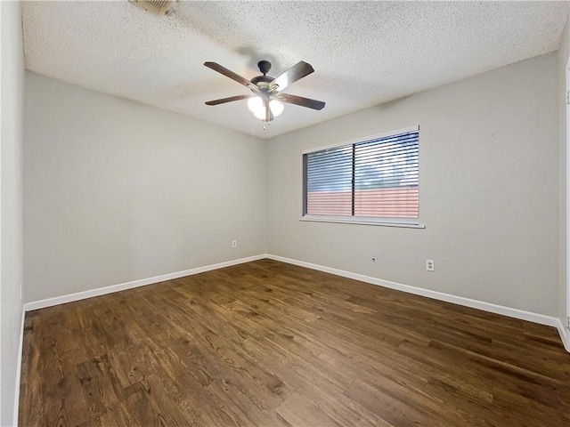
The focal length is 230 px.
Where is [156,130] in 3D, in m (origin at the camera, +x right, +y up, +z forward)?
(-1.78, 1.15, 3.21)

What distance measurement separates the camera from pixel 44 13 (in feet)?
5.33

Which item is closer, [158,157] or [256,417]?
[256,417]

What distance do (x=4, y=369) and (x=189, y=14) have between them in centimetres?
217

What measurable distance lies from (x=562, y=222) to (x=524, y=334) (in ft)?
3.19

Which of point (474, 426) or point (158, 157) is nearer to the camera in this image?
point (474, 426)

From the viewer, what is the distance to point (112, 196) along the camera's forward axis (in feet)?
9.34

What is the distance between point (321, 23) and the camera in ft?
5.63

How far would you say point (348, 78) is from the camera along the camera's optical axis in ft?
8.13

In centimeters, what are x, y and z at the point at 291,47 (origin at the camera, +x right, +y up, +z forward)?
(6, 141, 196)

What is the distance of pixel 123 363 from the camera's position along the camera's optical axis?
5.15 ft

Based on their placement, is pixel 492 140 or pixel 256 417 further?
pixel 492 140

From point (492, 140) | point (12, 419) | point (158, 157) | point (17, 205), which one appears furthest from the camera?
point (158, 157)

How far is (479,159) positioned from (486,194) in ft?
1.18

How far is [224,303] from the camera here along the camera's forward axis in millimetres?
2529

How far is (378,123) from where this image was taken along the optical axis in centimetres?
311

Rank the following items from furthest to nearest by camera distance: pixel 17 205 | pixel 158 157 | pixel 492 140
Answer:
pixel 158 157
pixel 492 140
pixel 17 205

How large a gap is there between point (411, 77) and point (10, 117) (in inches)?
124

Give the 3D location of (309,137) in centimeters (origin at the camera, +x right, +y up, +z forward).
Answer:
(42, 130, 395)

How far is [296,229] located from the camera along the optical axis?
13.6ft

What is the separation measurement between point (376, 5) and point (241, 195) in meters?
3.25

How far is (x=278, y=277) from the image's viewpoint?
11.2 ft

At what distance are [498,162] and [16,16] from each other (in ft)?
12.6
